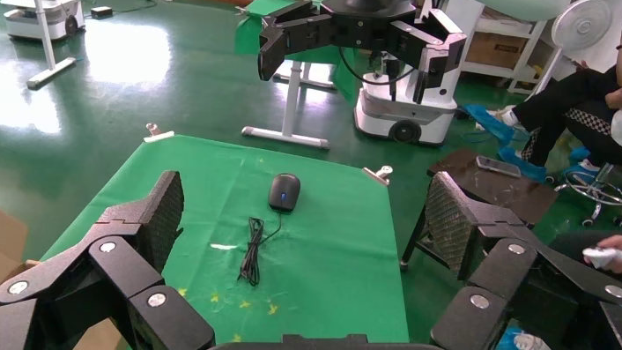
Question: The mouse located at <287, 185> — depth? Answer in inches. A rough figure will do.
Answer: I'd say 30 in.

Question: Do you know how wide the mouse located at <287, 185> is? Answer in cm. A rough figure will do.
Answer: About 6 cm, judging by the image.

